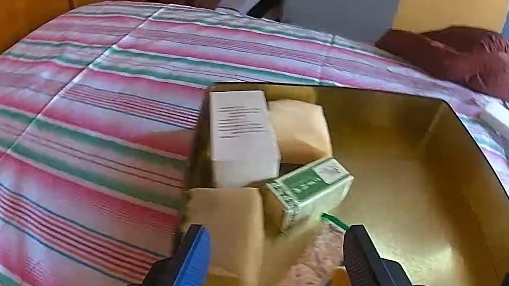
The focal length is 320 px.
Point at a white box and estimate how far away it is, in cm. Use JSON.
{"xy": [242, 137], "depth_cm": 25.3}
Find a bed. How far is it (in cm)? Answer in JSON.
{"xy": [42, 116], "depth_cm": 31.6}
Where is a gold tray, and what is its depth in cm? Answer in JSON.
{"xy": [419, 199], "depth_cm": 29.7}
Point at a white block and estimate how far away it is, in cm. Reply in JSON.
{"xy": [508, 124], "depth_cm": 38.5}
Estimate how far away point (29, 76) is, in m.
0.372
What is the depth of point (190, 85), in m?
0.390
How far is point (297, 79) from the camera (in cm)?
42.3
